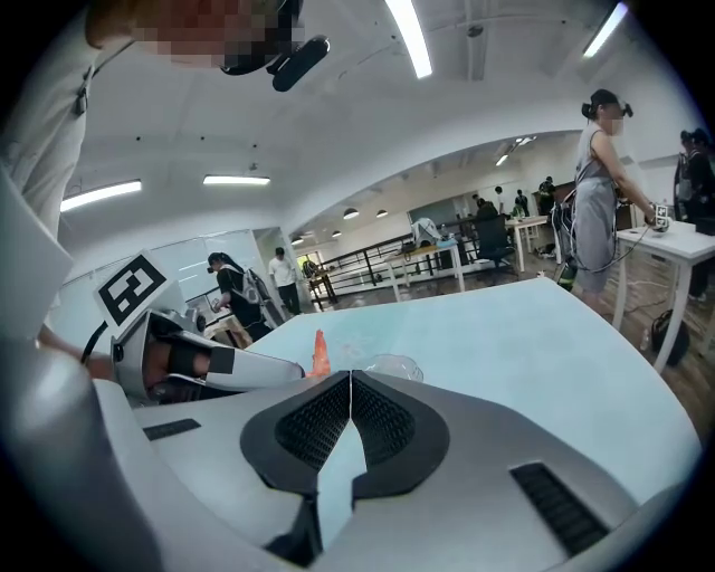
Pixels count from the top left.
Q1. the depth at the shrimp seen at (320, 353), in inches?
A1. 5.9 inches

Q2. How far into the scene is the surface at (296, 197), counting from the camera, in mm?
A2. 3682 millimeters

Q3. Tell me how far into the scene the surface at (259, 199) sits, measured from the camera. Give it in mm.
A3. 3517 millimeters

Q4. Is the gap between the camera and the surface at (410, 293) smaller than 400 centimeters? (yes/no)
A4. yes

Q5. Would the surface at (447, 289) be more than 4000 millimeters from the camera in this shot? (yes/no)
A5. no

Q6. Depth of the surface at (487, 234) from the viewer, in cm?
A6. 207.2 centimeters

